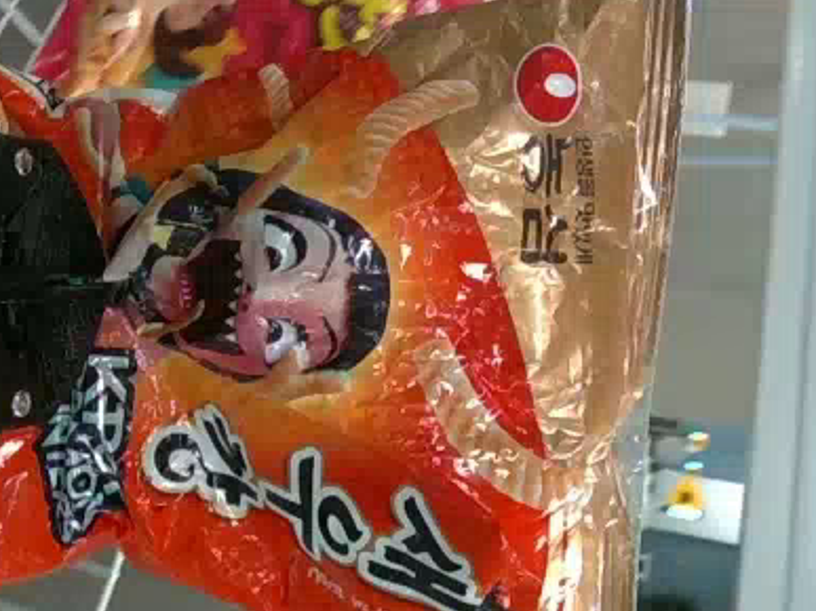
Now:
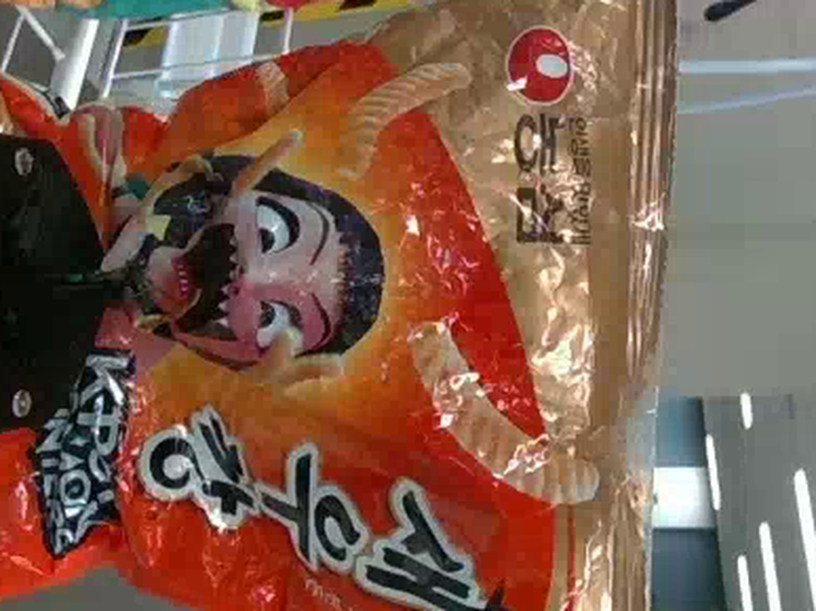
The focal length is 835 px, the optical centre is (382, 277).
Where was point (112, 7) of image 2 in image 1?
hidden
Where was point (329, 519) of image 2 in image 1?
moved
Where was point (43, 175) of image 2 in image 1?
on the gripper
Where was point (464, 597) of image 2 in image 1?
moved
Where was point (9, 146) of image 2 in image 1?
on the gripper
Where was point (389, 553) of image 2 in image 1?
moved
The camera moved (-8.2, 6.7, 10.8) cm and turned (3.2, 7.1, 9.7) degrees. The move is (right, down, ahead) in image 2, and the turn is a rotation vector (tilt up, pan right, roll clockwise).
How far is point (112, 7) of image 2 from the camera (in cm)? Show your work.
In image 1: hidden, so can't triangulate
Depth ≈ 30.1 cm
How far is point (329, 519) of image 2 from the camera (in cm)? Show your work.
In image 1: it moved, so can't triangulate
Depth ≈ 17.3 cm
